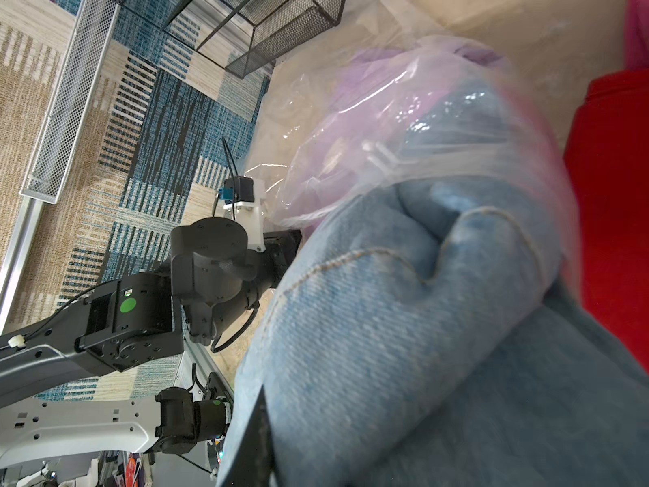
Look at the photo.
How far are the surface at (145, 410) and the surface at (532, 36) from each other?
668 mm
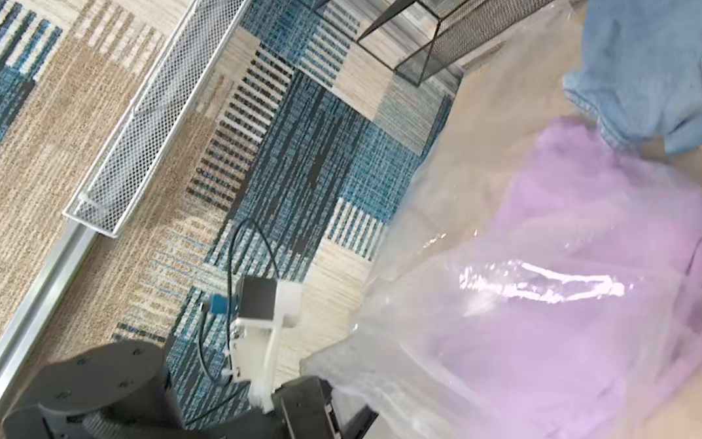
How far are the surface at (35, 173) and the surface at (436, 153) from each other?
544 mm
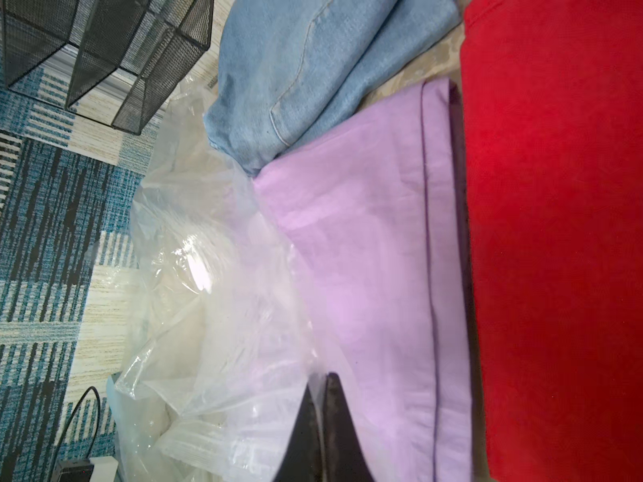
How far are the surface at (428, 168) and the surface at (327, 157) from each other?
85 mm
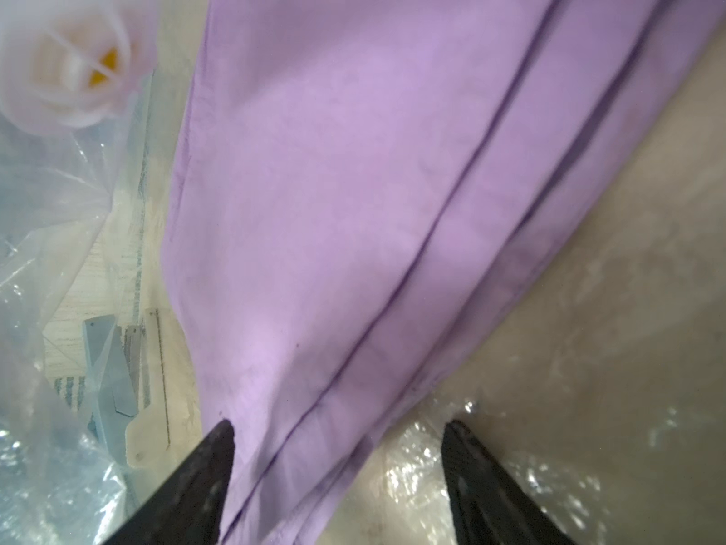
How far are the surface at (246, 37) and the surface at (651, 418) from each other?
180 mm
